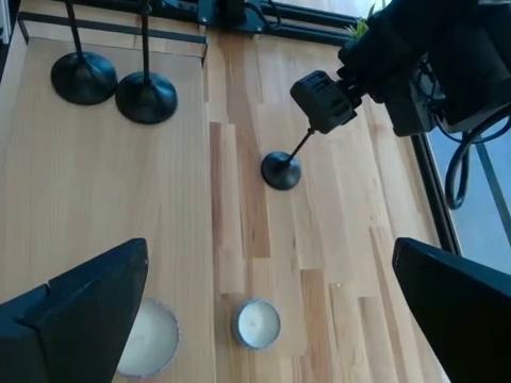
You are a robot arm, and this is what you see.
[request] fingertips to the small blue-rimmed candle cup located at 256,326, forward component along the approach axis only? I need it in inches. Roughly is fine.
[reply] approx. 10 in
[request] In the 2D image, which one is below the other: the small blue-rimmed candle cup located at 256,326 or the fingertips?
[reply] the small blue-rimmed candle cup located at 256,326
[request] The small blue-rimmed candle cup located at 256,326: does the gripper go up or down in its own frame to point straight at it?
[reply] down
